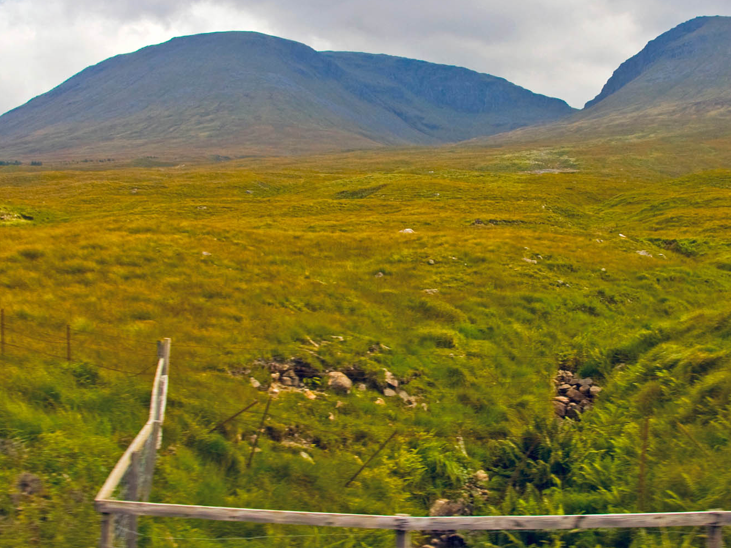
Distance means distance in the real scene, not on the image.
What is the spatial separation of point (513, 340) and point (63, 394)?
13.7m

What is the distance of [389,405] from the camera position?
55.8 feet

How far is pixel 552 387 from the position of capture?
19.5 metres

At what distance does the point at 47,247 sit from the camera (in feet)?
91.5

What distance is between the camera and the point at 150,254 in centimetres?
2779

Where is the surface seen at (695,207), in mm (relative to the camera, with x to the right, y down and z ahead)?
(29803, -6039, 62941)

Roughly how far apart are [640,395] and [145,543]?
463 inches

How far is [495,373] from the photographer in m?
20.0

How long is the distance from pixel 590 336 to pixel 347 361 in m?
9.61

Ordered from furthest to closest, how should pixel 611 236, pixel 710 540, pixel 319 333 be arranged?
pixel 611 236
pixel 319 333
pixel 710 540

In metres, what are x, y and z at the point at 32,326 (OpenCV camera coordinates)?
(-7.43, 1.20, 17.59)

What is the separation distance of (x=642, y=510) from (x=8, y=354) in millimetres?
11909

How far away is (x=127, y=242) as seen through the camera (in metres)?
30.4

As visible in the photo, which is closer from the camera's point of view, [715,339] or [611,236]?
[715,339]

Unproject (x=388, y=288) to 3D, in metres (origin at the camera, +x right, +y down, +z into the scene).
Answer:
(0.90, 0.53, 27.03)

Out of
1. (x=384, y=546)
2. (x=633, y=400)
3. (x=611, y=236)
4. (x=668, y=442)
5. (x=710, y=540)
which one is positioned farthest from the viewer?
(x=611, y=236)

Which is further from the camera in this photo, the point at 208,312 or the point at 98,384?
the point at 208,312

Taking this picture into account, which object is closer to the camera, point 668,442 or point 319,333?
point 668,442

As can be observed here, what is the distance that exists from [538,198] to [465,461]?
6204 cm

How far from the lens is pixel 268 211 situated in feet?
211

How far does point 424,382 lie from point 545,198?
59.3 m

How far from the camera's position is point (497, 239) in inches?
1565

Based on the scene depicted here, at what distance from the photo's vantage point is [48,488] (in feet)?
35.0
